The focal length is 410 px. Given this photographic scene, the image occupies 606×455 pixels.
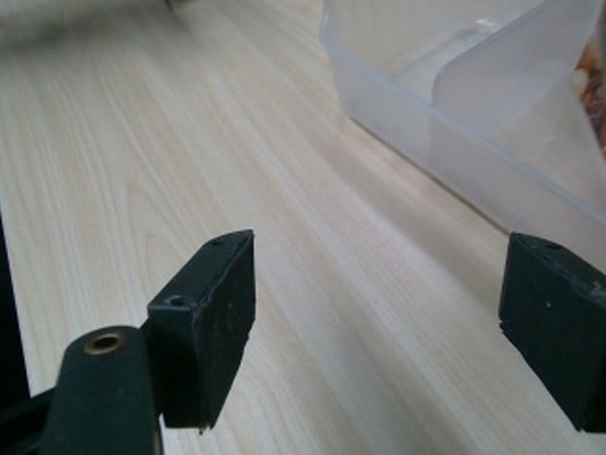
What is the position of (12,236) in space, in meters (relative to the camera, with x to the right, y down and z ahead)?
(-0.156, 0.005, 0.235)

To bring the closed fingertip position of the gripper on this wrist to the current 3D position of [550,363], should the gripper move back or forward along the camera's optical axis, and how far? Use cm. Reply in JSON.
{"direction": "back", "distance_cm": 3.5}

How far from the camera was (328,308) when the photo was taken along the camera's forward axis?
17.8cm

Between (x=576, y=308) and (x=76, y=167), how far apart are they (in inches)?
10.58

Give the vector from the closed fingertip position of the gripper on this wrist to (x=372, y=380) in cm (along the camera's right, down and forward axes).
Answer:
(0.8, 5.2, 4.6)

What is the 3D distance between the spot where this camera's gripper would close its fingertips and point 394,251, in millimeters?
80

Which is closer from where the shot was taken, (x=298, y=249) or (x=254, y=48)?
(x=298, y=249)

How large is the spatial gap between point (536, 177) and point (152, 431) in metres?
0.14

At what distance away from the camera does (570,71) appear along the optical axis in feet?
0.75

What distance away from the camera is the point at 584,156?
197 millimetres

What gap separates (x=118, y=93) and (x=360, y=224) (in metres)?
0.20

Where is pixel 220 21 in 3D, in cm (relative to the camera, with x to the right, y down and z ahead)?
(-6.5, -16.4, 33.3)

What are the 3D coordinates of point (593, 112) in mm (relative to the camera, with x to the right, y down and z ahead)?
(153, -61, 203)

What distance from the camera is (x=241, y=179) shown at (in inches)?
9.08

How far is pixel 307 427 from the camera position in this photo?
15.2 centimetres

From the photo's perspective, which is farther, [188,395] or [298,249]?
[298,249]

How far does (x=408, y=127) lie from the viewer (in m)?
0.19

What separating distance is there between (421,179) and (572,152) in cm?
7.9

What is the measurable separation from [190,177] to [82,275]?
0.07 meters

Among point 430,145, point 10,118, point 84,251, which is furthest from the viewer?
point 10,118

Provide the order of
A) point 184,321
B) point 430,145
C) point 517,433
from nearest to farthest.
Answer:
point 184,321 → point 517,433 → point 430,145

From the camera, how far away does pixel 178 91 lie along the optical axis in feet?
0.94

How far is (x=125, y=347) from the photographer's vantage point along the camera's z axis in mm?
65

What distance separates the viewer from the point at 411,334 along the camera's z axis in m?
0.16

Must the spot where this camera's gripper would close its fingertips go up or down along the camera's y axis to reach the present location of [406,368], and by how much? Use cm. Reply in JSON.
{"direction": "down", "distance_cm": 4.8}

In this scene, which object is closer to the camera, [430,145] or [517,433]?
[517,433]

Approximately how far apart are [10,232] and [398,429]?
0.22m
